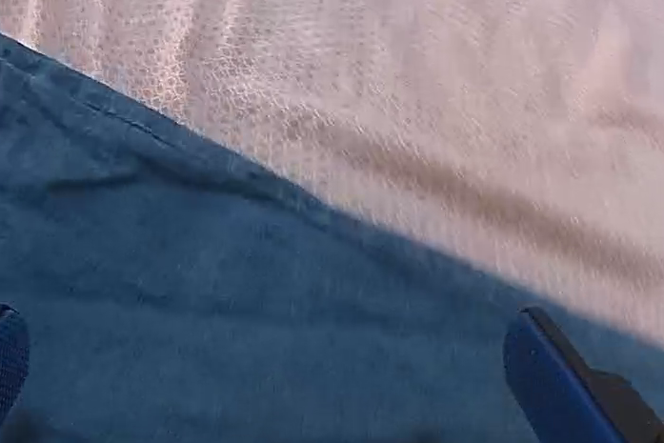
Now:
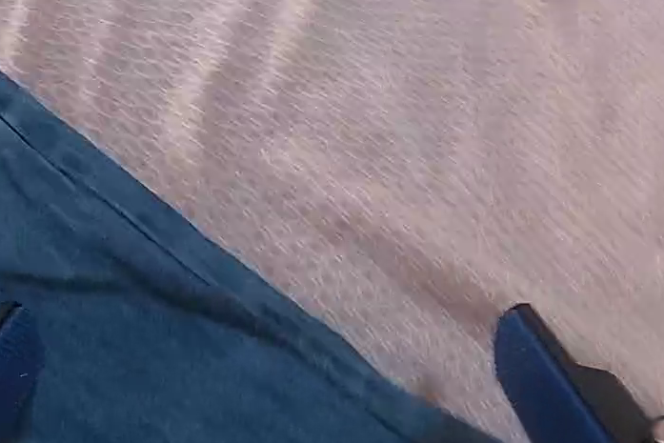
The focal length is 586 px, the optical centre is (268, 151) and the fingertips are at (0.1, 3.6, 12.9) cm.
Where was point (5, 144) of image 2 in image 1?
[43, 92]
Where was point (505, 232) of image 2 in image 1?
[419, 118]
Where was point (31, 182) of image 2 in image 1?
[67, 115]
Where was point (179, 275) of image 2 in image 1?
[186, 161]
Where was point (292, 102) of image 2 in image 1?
[246, 51]
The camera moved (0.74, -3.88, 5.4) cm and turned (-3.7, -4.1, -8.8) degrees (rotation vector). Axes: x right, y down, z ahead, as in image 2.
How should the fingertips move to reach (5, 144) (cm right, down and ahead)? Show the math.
In image 1: (43, 92)
Lens distortion: large, but it mostly cancels out here
Corrected for the turn = (43, 92) rotated by (3.7, 4.1, 8.8) degrees = (102, 25)
Shift in y = 25 - 144 = -119 px
Pixels from centre = 25 - 151 = -126 px
Depth = (focal length * move down - pixels from centre * move ahead) / shift = (586 * (-3.88) - (-126) * 5.4) / (-119) = (-2273.68 - (-680.4)) / (-119) = -1593.28 / (-119) = 13.4 cm
Right of the camera ≈ -6.5 cm
Down from the camera ≈ -0.2 cm
Offset = (right, down, depth) - fingertips = (-6.5, -0.2, 13.4) - (0.1, 3.6, 12.9) = (-6.6, -3.8, 0.5) cm
If I closed now, would that point be between the fingertips? no
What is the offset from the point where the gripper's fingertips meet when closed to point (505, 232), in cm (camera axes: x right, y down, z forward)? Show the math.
In image 1: (419, 118)
Lens distortion: large, but it mostly cancels out here
Corrected for the turn = (419, 118) rotated by (3.7, 4.1, 8.8) degrees = (472, 106)
Shift in y = 106 - 232 = -126 px
Pixels from centre = 106 - 151 = -45 px
Depth = (focal length * move down - pixels from centre * move ahead) / shift = (586 * (-3.88) - (-45) * 5.4) / (-126) = (-2273.68 - (-243)) / (-126) = -2030.68 / (-126) = 16.1 cm
Right of the camera ≈ 7.0 cm
Down from the camera ≈ 2.4 cm
Offset = (right, down, depth) - fingertips = (7.0, 2.4, 16.1) - (0.1, 3.6, 12.9) = (6.9, -1.2, 3.2) cm
If I closed now, would that point be between the fingertips? no
